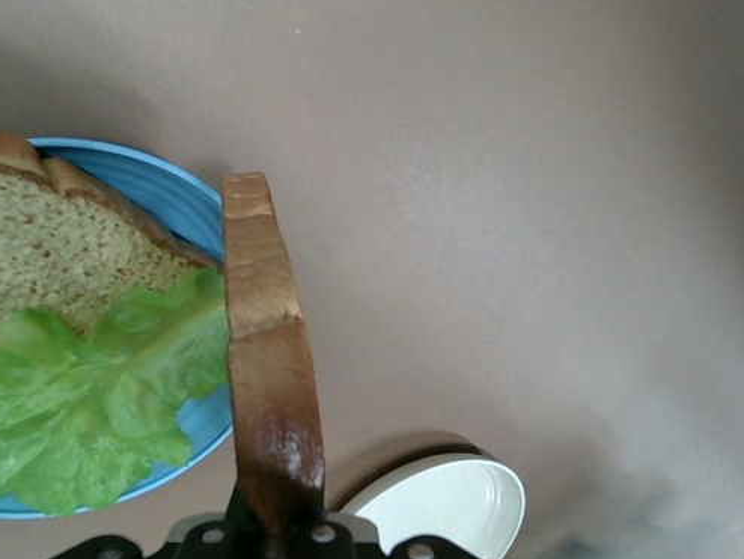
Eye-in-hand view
### With a depth crop keeping only points closer than some threshold, which of the held slice located at 271,353 or the lettuce located at 74,406 could be kept while the other is removed?
the held slice

### If I want to set a napkin beside the lettuce located at 74,406 on the side facing the held slice located at 271,353, which side of the lettuce located at 74,406 is that in the image, left or right?
right

### A box must be placed so both the held slice located at 271,353 and the lettuce located at 74,406 are to its right in the image. Which one should it sit just beside, the held slice located at 271,353 or the lettuce located at 74,406?
the lettuce

### If both were the same real size, which would look smaller in the photo: the lettuce located at 74,406 or the held slice located at 271,353?
the lettuce

